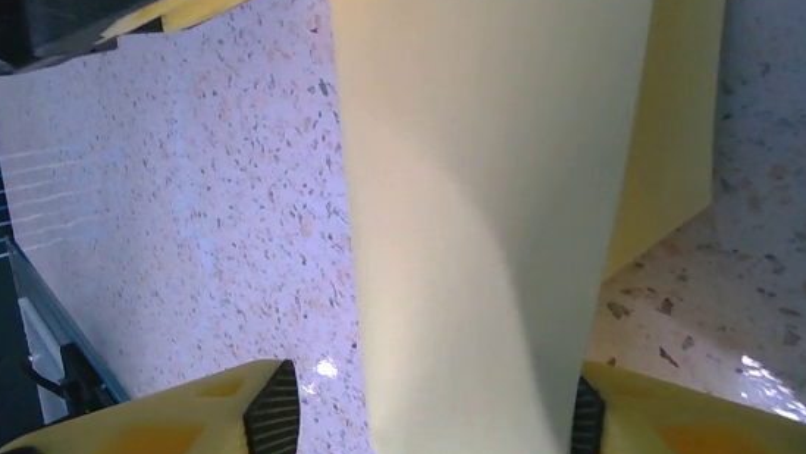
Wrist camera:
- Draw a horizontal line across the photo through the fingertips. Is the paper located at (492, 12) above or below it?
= above
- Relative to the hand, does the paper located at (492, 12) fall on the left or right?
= right
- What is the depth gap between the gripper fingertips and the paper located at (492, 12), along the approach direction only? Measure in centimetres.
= 5.0
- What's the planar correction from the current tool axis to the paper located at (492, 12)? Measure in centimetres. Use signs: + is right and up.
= (1.4, 5.0)
